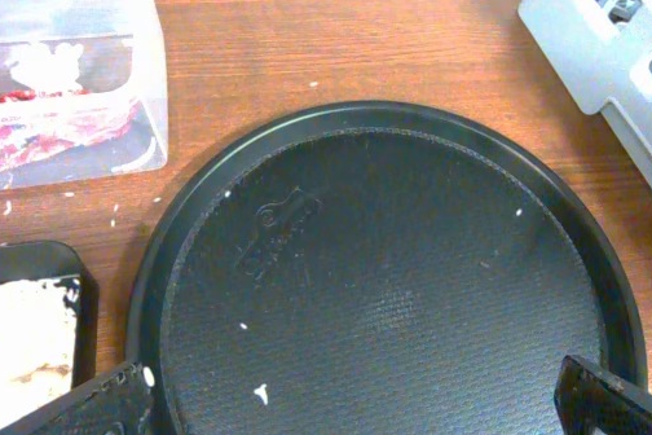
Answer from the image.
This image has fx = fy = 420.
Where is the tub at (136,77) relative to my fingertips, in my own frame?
13.6 cm left, then 4.5 cm up, then 20.4 cm forward
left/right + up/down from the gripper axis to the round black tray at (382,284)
2.0 cm right, then 10.5 cm down
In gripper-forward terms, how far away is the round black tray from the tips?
20.2 cm
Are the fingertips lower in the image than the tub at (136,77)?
yes
